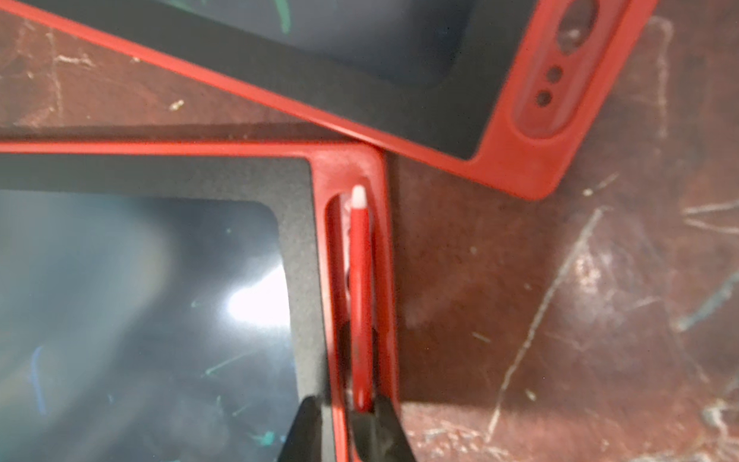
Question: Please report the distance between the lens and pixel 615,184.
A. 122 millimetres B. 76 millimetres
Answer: B

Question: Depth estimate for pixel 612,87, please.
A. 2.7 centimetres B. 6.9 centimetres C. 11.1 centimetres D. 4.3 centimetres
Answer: B

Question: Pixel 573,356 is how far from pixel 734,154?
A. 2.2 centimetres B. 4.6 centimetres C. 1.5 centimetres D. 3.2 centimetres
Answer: B

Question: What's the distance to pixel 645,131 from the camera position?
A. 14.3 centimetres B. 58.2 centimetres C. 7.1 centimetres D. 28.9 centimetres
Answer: C

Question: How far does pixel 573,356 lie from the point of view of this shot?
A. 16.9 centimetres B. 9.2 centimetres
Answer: B

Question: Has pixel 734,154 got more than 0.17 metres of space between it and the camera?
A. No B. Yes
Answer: A

